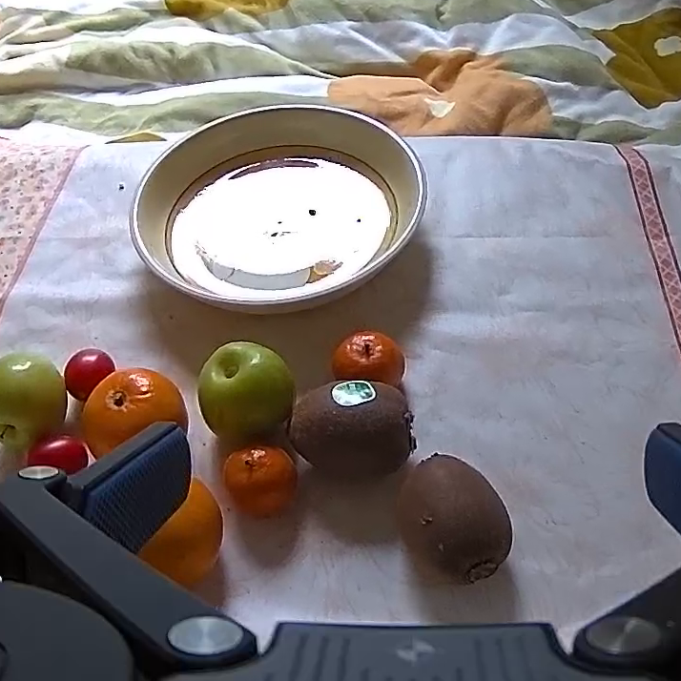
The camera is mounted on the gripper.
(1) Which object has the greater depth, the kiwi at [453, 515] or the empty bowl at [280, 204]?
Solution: the empty bowl
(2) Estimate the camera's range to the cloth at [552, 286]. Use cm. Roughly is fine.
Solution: 45 centimeters
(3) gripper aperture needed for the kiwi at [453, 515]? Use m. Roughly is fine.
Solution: 0.05 meters
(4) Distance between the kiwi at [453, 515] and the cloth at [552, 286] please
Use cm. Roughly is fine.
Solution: 19 centimeters
